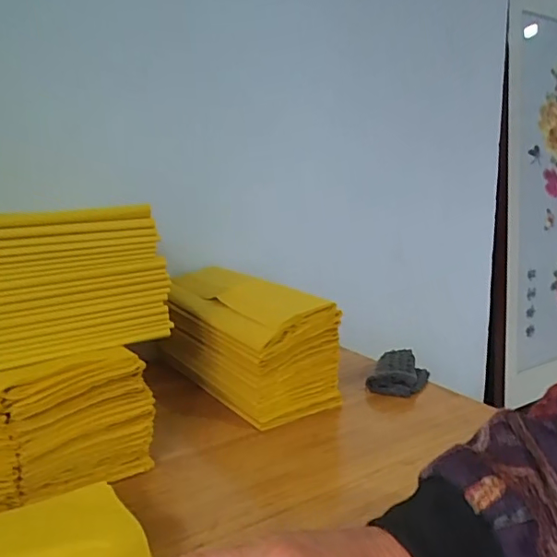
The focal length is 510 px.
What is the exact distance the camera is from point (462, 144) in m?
1.084

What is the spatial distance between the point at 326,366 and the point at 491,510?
0.378m

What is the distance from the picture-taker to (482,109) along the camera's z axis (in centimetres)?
112.6

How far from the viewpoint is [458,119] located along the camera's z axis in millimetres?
1031

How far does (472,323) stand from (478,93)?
0.577 meters

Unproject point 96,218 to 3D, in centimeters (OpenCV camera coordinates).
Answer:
(-18.8, -6.2, 52.9)

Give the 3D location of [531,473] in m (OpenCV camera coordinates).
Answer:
(0.130, 0.101, 0.265)

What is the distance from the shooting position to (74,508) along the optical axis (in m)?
0.401

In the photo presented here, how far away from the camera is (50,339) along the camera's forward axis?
49.6 centimetres

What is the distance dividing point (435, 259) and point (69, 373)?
0.940 meters

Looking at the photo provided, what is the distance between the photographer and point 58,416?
45.8 centimetres

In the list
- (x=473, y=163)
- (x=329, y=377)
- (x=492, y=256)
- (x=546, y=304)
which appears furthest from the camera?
(x=546, y=304)

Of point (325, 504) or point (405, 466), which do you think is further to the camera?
point (405, 466)

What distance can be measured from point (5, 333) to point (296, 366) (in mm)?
308

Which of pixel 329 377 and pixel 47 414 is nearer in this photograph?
pixel 47 414

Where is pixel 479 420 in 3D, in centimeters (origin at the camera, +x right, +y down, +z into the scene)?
(23.5, 16.6, 59.9)

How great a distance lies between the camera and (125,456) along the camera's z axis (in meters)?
0.500

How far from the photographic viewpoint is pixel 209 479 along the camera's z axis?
50.3 cm

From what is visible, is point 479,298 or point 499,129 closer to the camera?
point 499,129

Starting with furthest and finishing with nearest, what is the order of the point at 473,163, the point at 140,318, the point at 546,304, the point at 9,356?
the point at 546,304, the point at 473,163, the point at 140,318, the point at 9,356

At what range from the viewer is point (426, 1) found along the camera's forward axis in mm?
806

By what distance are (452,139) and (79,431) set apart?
0.891 m

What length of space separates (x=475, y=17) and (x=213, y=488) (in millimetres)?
1018
